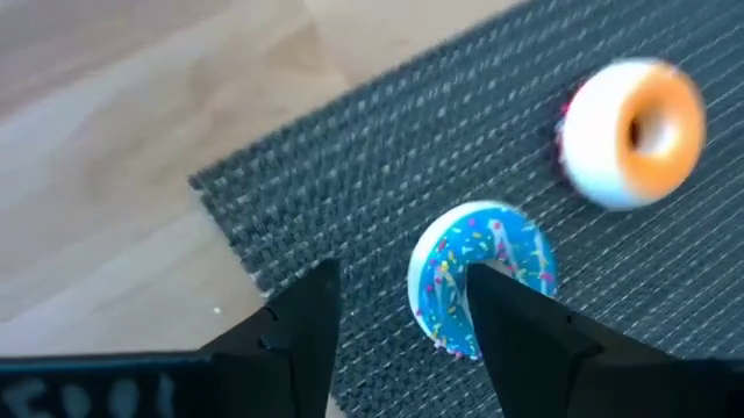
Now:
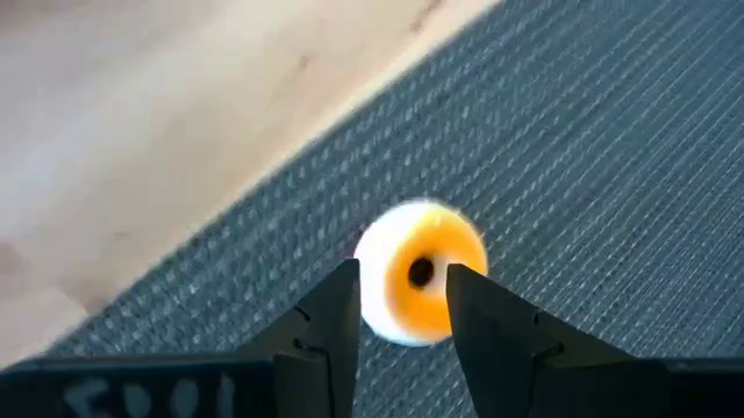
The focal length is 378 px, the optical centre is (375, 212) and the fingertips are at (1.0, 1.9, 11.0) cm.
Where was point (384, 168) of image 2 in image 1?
[620, 23]
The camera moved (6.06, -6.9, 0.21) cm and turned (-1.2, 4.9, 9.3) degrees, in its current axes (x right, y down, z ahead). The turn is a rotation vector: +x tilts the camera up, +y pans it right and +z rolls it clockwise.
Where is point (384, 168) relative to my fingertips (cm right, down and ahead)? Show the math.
Same point in image 1: (620, 23)
Lens distortion: small
With the camera's turn undone = (620, 23) rotated by (1.2, -4.9, -9.3) degrees = (547, -11)
Disparity in y = -11 − 168 = -179 px
Pixels from centre = -11 − 212 = -223 px
Depth = (focal length × move down − pixels from centre × move ahead) ÷ disparity = (378 × (-6.9) − (-223) × 0.21) ÷ (-179) = (-2608.2 − (-46.83)) ÷ (-179) = -2561.37 ÷ (-179) = 14.3 cm
Right of the camera = (x − centre x) × depth ÷ focal length = (384 − 375) × 14.3 ÷ 378 = 0.3 cm
Down from the camera = (y − centre y) × depth ÷ focal length = (168 − 212) × 14.3 ÷ 378 = -1.7 cm
From the fingertips = (right, down, depth) − fingertips = (0.3, -1.7, 14.3) − (1.0, 1.9, 11.0) = (-0.7, -3.6, 3.3) cm
Between the fingers? no
